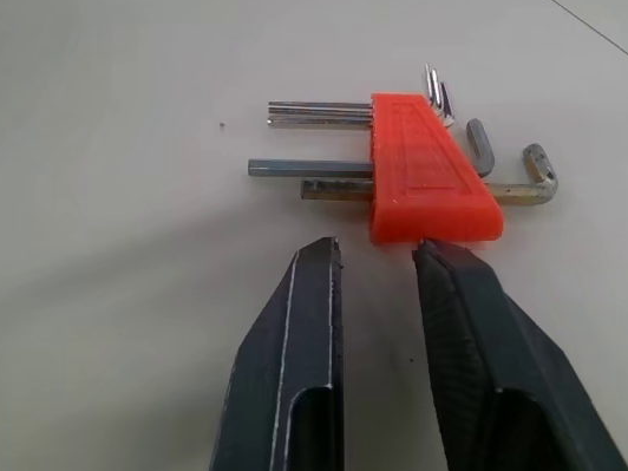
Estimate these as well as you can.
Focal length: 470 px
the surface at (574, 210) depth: 12.3 centimetres
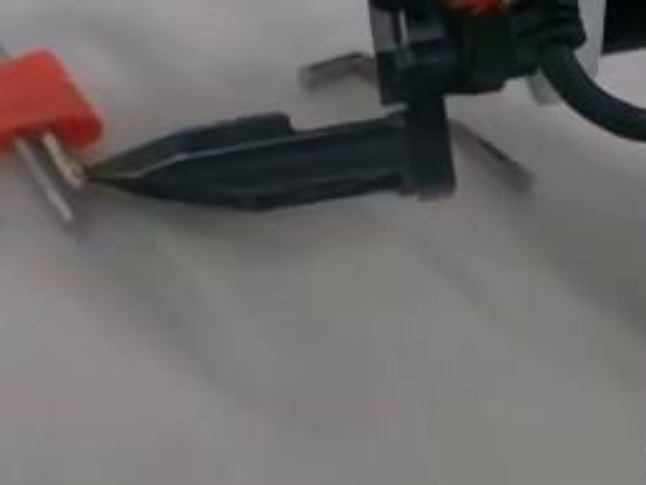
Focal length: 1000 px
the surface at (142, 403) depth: 19.3 centimetres
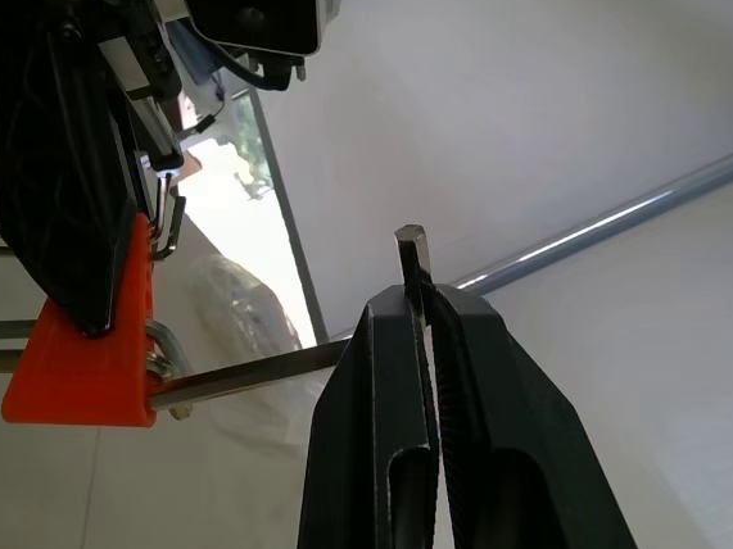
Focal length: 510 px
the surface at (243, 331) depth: 62.3 centimetres
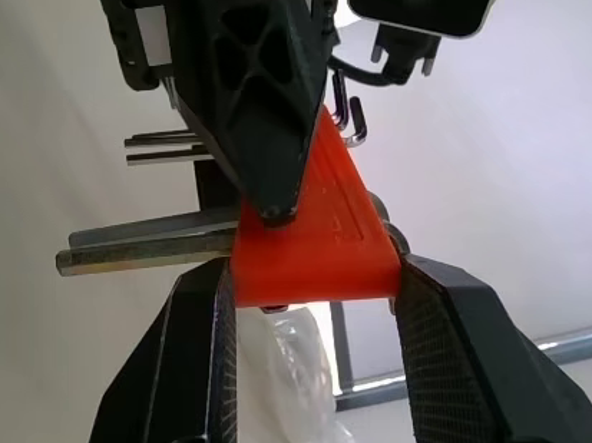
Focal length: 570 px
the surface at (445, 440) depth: 7.4 centimetres
